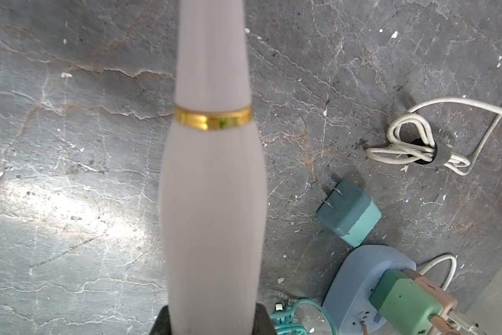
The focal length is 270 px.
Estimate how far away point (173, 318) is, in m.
0.07
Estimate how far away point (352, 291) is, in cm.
27.7
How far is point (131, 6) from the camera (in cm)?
13.4
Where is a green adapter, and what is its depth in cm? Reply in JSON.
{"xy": [400, 300], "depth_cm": 25.6}
